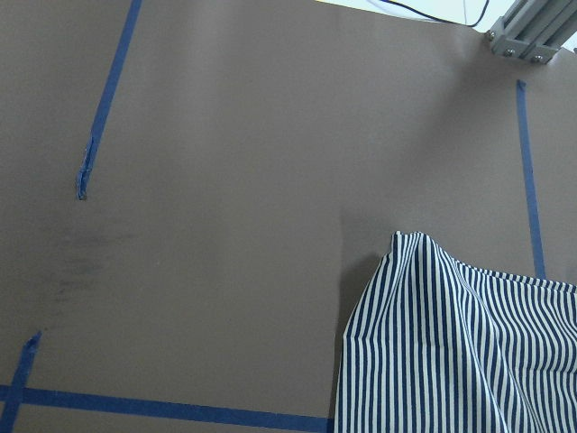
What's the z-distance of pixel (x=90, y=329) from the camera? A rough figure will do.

302 millimetres

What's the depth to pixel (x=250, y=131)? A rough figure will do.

377 millimetres

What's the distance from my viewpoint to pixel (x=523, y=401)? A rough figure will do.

330 millimetres

